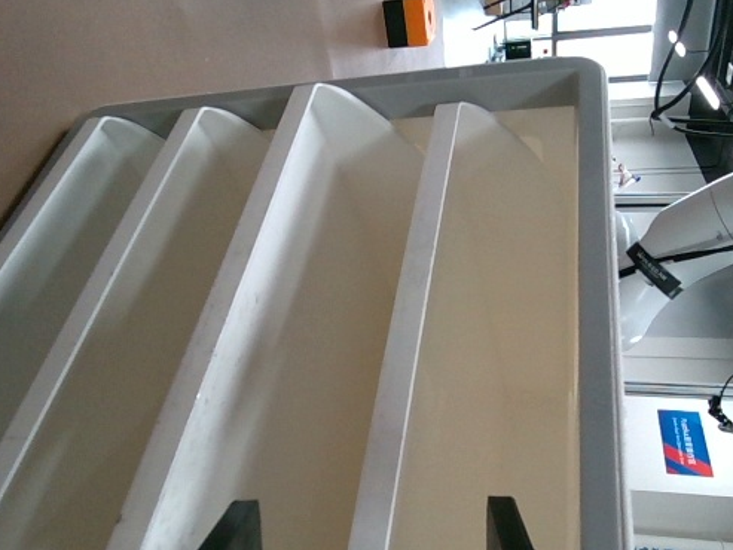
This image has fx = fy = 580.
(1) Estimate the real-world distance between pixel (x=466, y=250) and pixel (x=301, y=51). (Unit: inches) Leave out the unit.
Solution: 18.2
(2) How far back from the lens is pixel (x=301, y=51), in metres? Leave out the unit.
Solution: 0.628
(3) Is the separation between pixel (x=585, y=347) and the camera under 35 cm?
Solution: Yes
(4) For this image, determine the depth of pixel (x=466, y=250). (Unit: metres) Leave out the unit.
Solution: 0.240
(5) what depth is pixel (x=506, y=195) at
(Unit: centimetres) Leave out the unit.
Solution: 25.2
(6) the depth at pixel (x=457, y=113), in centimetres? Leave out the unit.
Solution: 25.3
